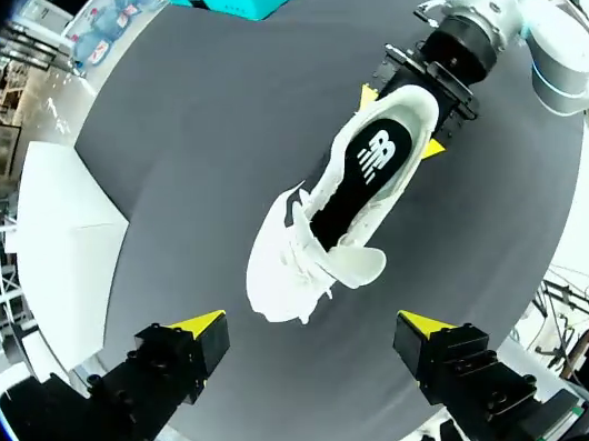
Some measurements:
The dark insole at (372, 166) is how far from the camera, in cm?
Answer:
approximately 23.9 cm
Who's closer to the camera, the spot at pixel (430, 382) or the shoe at (332, 216)?
Answer:
the spot at pixel (430, 382)
What is the depth value of the spot at pixel (471, 121), in cm?
Answer:
approximately 25.0 cm
Tell me the distance between the camera and the spot at pixel (300, 388). (in cm)
Answer:
approximately 30.9 cm
How much more remote from the camera is the spot at pixel (111, 248) than the spot at pixel (420, 341), in cm?
Answer:
approximately 23.6 cm
Can you estimate how far the shoe at (332, 216) is from the spot at pixel (482, 217), in cm?
Answer:
approximately 22.5 cm
What's the z-distance of the spot at pixel (511, 196) from the camera, in cm?
Answer:
approximately 24.6 cm
